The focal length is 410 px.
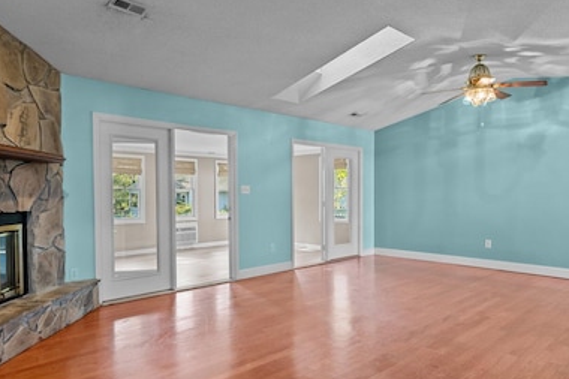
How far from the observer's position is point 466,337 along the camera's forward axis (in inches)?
138

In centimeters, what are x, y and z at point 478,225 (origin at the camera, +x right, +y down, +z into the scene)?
(317, 61, 692)

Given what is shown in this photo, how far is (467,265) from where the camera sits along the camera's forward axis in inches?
274

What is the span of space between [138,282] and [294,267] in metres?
2.66

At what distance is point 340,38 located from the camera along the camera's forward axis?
3985 millimetres

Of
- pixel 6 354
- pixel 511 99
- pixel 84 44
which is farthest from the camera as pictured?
pixel 511 99

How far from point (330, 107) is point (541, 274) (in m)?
3.99

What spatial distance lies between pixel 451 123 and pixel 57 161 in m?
6.15

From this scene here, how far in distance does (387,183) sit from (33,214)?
20.2 feet

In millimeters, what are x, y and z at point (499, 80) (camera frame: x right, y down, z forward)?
(3071, -1560, 6151)

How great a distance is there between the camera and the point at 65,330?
3.54m

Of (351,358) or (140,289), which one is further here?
(140,289)

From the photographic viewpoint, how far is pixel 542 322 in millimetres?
3975

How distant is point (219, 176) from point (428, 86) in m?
5.35

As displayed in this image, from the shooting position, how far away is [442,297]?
4857 millimetres

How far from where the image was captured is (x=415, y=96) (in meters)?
6.56

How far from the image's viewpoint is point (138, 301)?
4.53 metres

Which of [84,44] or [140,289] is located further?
[140,289]

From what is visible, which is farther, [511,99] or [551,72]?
[511,99]

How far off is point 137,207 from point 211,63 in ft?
6.10

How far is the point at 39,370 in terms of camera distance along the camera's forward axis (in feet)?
8.87

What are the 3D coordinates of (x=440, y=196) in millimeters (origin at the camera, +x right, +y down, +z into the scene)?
(2723, 146, 7367)

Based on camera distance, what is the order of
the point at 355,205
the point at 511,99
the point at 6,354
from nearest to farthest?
the point at 6,354 → the point at 511,99 → the point at 355,205
